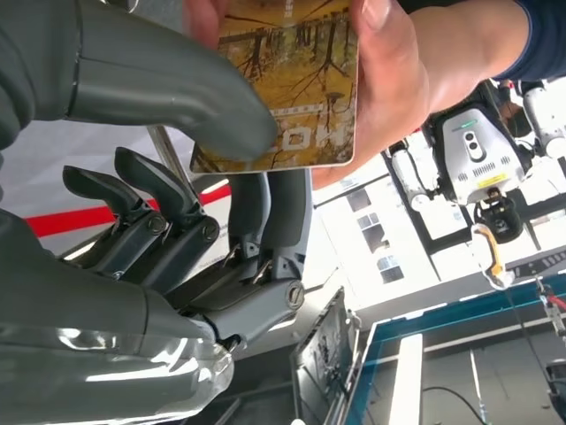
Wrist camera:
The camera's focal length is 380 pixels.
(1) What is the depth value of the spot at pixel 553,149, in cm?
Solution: Depth: 157.8 cm.
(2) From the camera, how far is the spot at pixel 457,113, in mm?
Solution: 1606 mm.
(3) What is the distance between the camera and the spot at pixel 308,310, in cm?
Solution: 463.7 cm.
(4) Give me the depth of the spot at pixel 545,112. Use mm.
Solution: Approximately 1582 mm.
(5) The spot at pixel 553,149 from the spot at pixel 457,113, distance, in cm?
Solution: Estimated: 40.9 cm.
